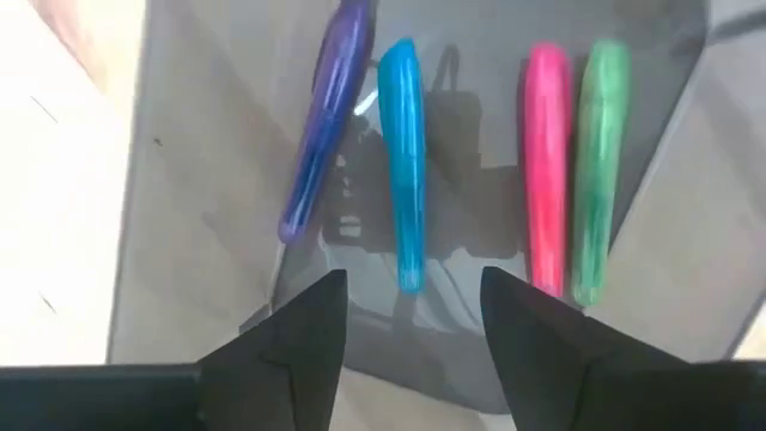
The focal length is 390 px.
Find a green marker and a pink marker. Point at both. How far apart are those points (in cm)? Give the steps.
Green marker: at (599, 168), depth ≈ 12.9 cm
Pink marker: at (545, 168), depth ≈ 13.2 cm
Difference across the image ≈ 1.7 cm
Depth difference = 13.2 - 12.9 = 0.3 cm
Total distance = sqrt(difference across the image^2 + depth difference^2) = sqrt(1.7^2 + 0.3^2) = 1.7 cm
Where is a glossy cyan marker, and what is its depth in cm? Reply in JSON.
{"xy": [405, 156], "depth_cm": 13.0}
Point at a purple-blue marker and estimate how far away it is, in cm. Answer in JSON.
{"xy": [323, 120], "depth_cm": 14.3}
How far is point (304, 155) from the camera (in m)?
0.149
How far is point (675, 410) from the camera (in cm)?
4.5
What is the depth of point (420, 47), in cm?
13.7
